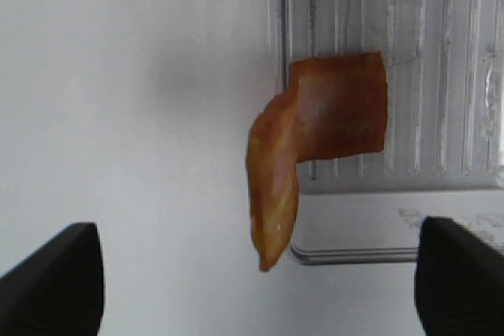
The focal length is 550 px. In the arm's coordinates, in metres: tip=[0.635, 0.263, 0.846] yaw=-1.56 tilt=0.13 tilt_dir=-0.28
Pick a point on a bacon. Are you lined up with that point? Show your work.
Bacon: pixel (309, 134)
Going straight down, the gripper lands at: (253, 216)
Gap right in the picture: about 0.028 m
Gap up in the picture: about -0.001 m
Picture right, in the arm's axes = (cos(yaw), sin(yaw)) = (cos(-1.56), sin(-1.56)) = (0.011, -1.000)
Picture up, in the arm's axes = (-sin(yaw), cos(yaw)) = (1.000, 0.011)
Move = gap right * picture right + gap up * picture up = 0.028 * (0.011, -1.000) + (-0.001) * (1.000, 0.011) = (-0.001, -0.028) m
Target = tip + move = (0.635, 0.263) + (-0.001, -0.028) = (0.634, 0.235) m
Distance to move = sqrt((-0.001)^2 + (-0.028)^2) = 0.028 m
Lined up (within 0.02 m)? 0.028 >= 0.02, so no
